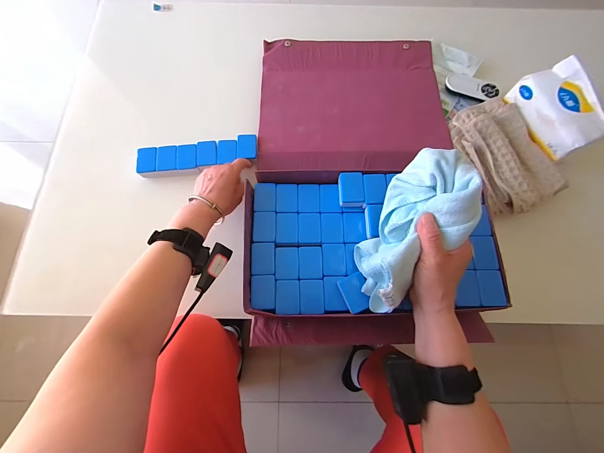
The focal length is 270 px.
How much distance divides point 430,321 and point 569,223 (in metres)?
0.471

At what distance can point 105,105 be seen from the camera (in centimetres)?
55.0

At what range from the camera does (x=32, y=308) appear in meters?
0.463

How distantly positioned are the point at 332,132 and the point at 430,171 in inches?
10.10

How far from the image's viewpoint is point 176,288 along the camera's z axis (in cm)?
33.2

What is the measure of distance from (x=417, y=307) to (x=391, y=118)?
38.0 cm

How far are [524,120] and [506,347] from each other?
932 mm

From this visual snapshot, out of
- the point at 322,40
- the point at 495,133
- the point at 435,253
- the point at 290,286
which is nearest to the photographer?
the point at 435,253

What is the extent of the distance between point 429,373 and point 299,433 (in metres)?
0.620

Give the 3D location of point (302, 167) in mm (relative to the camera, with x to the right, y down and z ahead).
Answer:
(1, -109, 495)

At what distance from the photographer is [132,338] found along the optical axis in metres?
0.262

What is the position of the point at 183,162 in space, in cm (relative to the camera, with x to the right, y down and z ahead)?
(-21.5, -11.6, 48.5)

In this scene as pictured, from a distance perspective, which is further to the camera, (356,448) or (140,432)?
(356,448)

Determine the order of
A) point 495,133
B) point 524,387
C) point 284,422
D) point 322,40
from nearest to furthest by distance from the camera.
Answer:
point 495,133 < point 322,40 < point 284,422 < point 524,387

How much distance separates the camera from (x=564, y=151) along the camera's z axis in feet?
1.603

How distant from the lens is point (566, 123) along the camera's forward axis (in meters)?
0.470

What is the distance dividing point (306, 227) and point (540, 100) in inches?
19.48

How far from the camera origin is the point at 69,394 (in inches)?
7.86

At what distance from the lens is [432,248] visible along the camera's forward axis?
0.299m

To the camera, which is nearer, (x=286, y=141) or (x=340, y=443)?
(x=286, y=141)

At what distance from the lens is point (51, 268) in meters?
0.494

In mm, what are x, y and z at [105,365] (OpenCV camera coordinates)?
(-167, 118, 227)

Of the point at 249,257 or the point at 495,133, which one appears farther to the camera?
the point at 495,133
